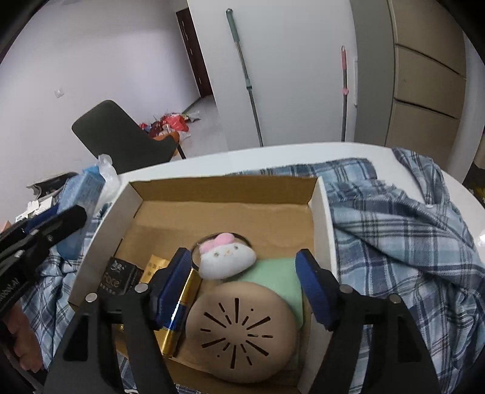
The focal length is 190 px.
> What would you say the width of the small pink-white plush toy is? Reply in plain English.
Measured across, the small pink-white plush toy comes to 4.2 cm.
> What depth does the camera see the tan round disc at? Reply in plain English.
The tan round disc is at a depth of 10.7 cm.
